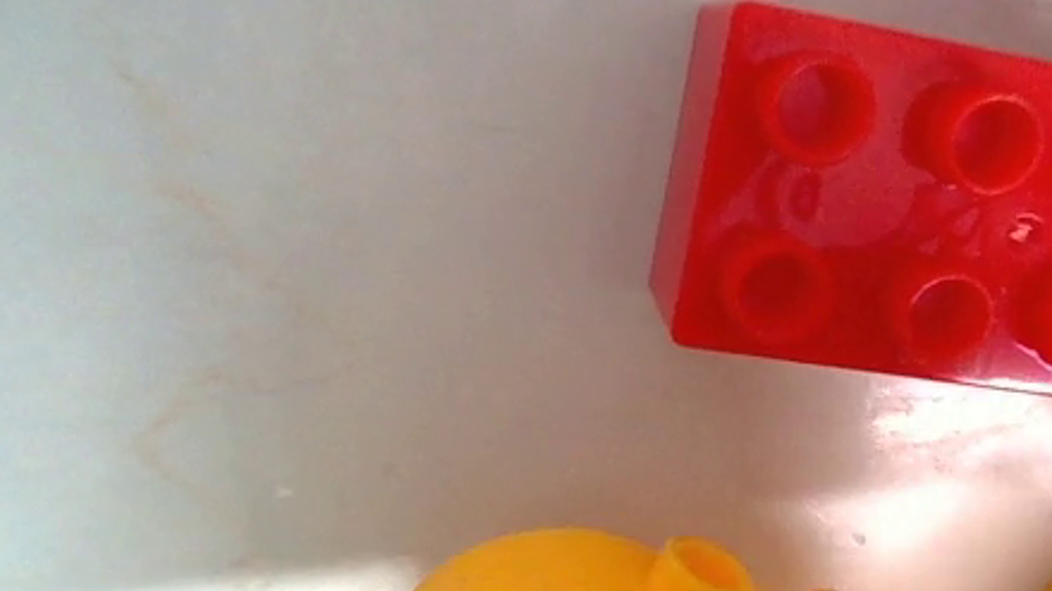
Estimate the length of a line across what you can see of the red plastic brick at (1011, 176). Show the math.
True size ≈ 3.0 cm
Edges: (974, 381), (1033, 61)
Apparent size = √((1033 − 974)² + (381 − 61)²) = 325 px
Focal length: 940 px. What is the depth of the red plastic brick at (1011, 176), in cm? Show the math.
Depth = focal length × true size ÷ apparent size = 940 × 3.0 ÷ 325 = 8.7 cm
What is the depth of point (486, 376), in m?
0.105
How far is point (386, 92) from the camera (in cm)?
9.5
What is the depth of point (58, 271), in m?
0.096
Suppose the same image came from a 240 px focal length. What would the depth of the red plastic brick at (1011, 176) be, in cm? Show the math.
Depth = focal length × true size ÷ apparent size = 240 × 3.0 ÷ 325 = 2.2 cm
